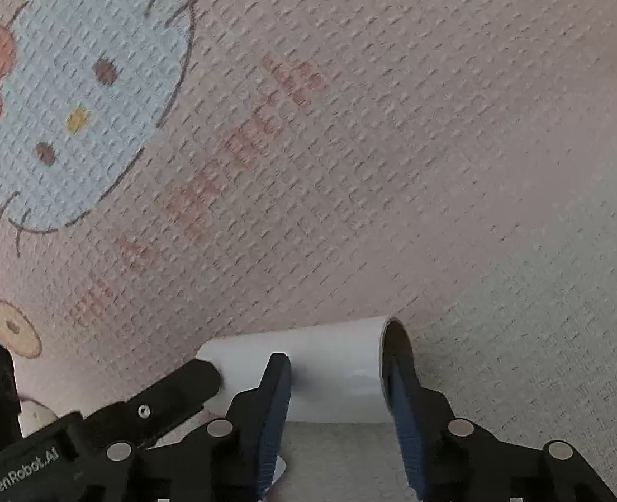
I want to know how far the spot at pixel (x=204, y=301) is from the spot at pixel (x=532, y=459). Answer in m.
0.178
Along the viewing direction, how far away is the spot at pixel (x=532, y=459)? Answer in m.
0.058
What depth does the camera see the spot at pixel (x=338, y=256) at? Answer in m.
0.165
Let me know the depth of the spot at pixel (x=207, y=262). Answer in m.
0.186
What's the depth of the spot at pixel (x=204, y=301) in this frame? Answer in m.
0.193
